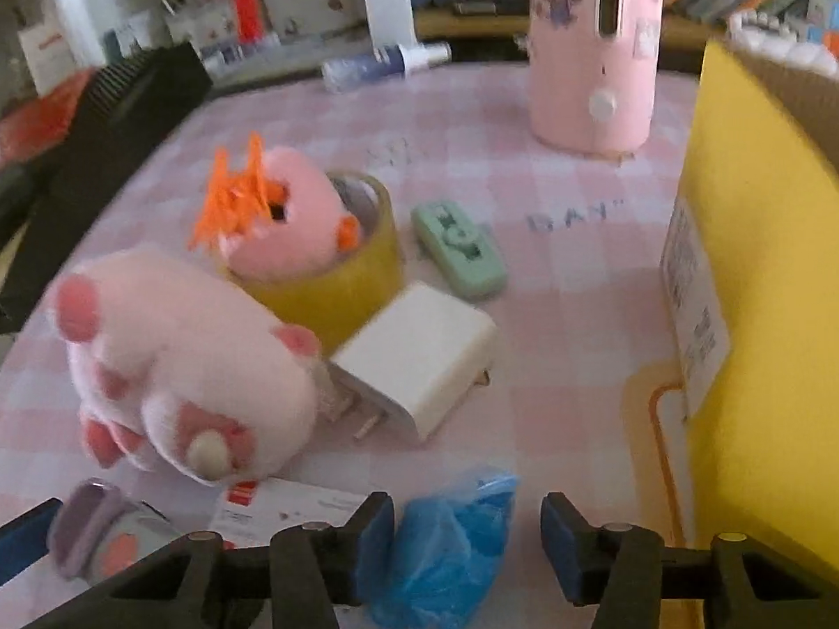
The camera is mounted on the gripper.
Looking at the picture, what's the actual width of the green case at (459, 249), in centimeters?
~2.8 cm

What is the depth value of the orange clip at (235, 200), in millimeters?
~171 mm

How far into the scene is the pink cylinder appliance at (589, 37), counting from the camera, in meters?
~0.243 m

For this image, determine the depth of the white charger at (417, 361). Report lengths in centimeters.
~18.3 cm

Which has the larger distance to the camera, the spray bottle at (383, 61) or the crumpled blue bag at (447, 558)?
The spray bottle

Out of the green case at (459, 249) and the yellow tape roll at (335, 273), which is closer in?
The yellow tape roll

